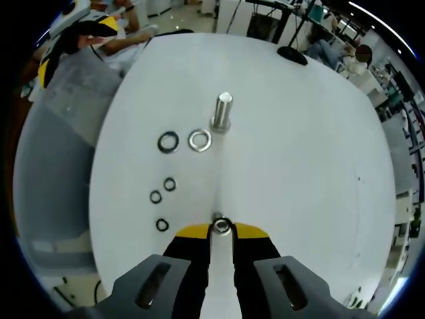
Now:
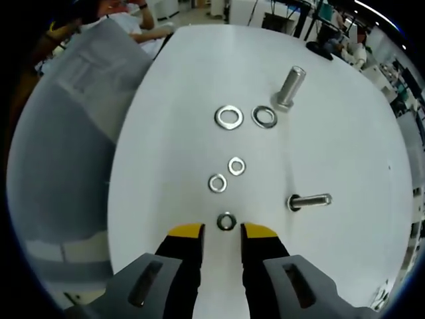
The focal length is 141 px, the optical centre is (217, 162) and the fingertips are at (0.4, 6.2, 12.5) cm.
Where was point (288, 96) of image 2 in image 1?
[222, 120]
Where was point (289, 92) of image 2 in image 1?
[221, 117]
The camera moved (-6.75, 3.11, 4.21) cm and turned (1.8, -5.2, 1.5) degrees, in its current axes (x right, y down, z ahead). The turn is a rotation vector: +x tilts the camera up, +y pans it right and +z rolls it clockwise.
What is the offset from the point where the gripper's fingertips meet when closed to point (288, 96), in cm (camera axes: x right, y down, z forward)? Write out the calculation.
Match in image 1: (222, 120)
Lens distortion: too large to triangulate
Depth by eye ≈ 14.7 cm
Right of the camera ≈ 8.9 cm
Down from the camera ≈ -8.3 cm
Offset = (right, down, depth) − fingertips = (8.9, -8.3, 14.7) − (0.4, 6.2, 12.5) = (8.5, -14.5, 2.2) cm
Is that point where the fingertips would close? no
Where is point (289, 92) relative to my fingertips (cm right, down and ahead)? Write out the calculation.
Match in image 1: (221, 117)
Lens distortion: too large to triangulate
Depth by eye ≈ 14.1 cm
Right of the camera ≈ 8.8 cm
Down from the camera ≈ -8.6 cm
Offset = (right, down, depth) − fingertips = (8.8, -8.6, 14.1) − (0.4, 6.2, 12.5) = (8.4, -14.8, 1.6) cm
Is that point where the fingertips would close? no
